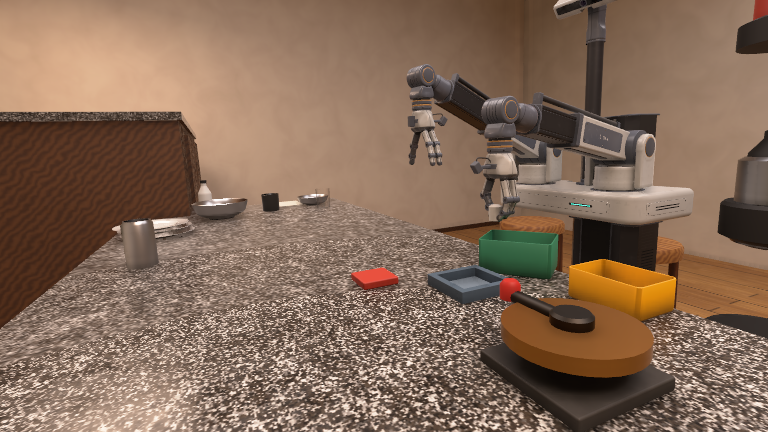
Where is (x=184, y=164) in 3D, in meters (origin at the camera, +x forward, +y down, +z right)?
(2.046, -0.272, -1.054)

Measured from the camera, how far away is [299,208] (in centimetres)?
213.2

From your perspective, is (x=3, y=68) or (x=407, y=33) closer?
(x=3, y=68)

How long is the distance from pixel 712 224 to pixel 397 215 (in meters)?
3.414

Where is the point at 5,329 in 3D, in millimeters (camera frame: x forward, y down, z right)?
(713, 209, -697)

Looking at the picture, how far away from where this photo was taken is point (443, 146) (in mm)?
5478

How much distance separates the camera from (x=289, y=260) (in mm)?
1092

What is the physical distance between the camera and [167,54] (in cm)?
399.7

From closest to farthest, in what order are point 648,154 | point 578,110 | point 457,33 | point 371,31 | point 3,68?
point 578,110 → point 648,154 → point 3,68 → point 371,31 → point 457,33

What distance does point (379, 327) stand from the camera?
0.653m

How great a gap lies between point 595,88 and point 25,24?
4738 mm

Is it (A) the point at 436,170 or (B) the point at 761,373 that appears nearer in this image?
(B) the point at 761,373

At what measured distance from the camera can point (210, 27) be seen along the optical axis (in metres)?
4.121

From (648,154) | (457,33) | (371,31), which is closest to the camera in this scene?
(648,154)

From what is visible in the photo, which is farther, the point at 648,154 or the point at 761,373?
the point at 648,154

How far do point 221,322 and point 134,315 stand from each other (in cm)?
19.6

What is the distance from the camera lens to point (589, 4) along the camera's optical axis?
1.267m

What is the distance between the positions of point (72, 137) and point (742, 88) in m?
5.055

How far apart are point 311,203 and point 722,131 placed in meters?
3.989

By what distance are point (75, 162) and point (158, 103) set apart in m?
2.570

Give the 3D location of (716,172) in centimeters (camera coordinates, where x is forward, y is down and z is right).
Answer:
(375.8, -42.2, 322.8)

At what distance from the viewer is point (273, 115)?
449.8 cm

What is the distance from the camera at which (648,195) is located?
110.4 centimetres
